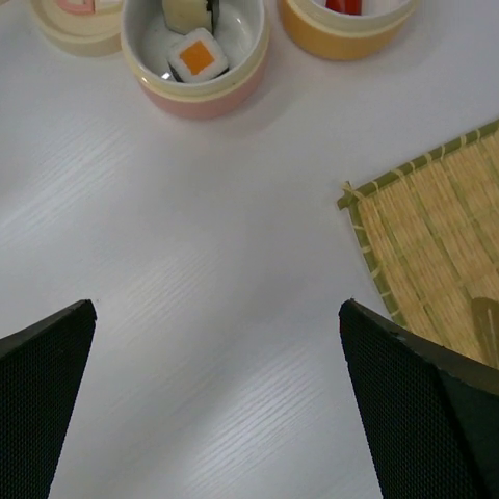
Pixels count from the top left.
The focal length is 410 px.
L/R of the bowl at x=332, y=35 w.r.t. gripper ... right
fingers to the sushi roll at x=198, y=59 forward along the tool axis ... 24 cm
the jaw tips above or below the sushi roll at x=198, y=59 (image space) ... below
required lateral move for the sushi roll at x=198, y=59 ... left
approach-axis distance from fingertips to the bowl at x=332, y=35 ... 25 cm
